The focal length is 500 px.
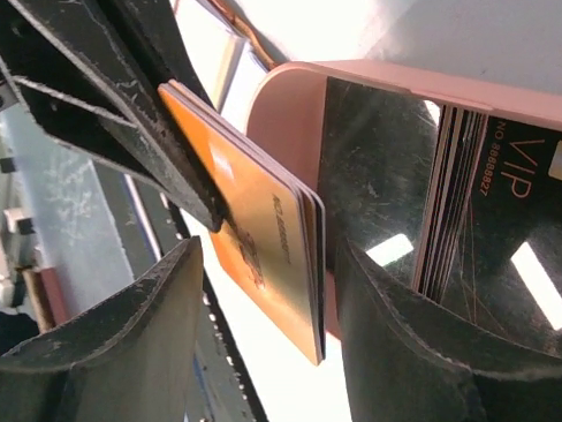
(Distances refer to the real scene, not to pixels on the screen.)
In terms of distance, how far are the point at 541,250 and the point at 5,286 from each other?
3.589 feet

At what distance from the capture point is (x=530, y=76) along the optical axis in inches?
6.14

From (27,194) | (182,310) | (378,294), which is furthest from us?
(27,194)

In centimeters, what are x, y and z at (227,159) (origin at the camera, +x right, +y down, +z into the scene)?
(-1.3, -1.3, 12.1)

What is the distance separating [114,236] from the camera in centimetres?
49.9

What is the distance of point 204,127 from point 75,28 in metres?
0.040

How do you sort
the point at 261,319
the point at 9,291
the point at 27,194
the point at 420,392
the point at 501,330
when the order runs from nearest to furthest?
the point at 420,392, the point at 501,330, the point at 261,319, the point at 27,194, the point at 9,291

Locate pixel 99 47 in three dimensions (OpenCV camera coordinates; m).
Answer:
(-0.045, -0.041, 0.122)

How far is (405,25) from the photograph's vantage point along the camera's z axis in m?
0.188

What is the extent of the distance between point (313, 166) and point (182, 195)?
0.091m

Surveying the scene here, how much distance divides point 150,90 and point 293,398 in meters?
0.234

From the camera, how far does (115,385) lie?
0.229ft

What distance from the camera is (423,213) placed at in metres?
0.183

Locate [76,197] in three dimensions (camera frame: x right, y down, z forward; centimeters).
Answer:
(-24.1, -1.6, 57.9)

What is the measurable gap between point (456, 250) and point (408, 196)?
1.03 inches

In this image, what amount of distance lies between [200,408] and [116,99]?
0.342m

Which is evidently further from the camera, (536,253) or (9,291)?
(9,291)

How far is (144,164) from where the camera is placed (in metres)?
0.155

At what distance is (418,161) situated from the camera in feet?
0.589

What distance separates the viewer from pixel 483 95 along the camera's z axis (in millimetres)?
138

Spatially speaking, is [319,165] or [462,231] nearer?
[462,231]

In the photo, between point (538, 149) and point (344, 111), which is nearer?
point (538, 149)

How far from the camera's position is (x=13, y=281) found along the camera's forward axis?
1004mm
